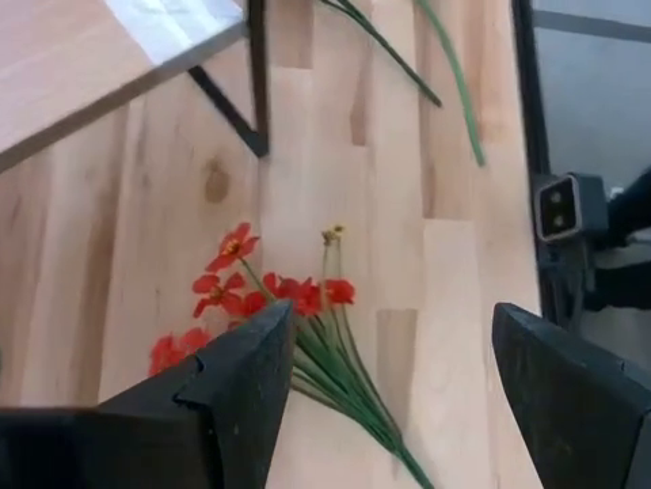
### Which side edge of the image is the orange flower @ [239, 245] not nearer to than the orange bloom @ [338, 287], right or left?
Right.

### Looking from the camera, where would a wedge on the orange flower @ [239, 245] stop it from drifting sideways into the orange bloom, right or left?
Right.

